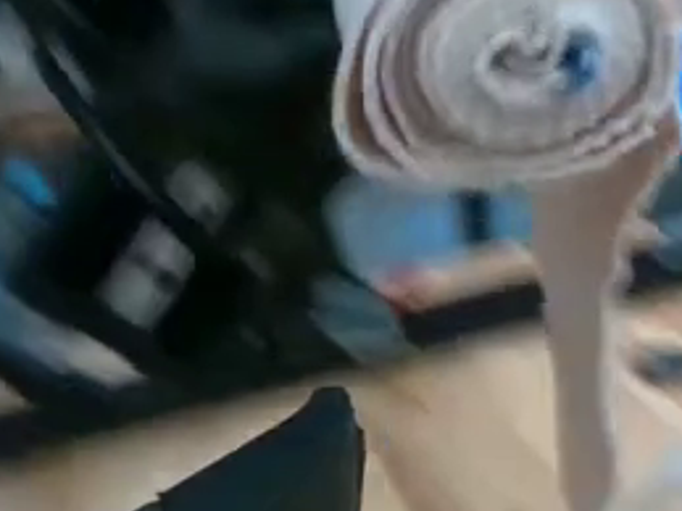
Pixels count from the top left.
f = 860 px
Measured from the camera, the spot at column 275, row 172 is 25.0cm away.
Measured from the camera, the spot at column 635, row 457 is 52.1cm away.
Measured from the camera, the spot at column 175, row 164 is 24.8cm away.
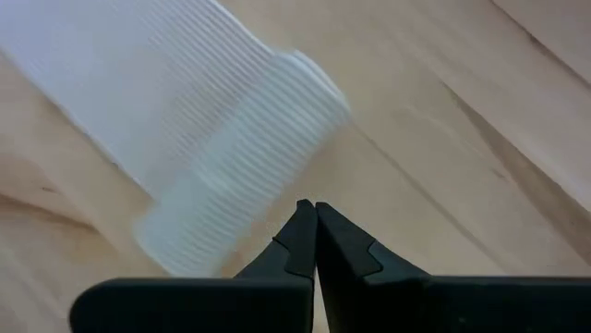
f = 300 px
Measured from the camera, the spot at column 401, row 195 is 15.4cm away.
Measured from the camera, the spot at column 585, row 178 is 14.5cm away.
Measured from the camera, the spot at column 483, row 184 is 15.0cm away.
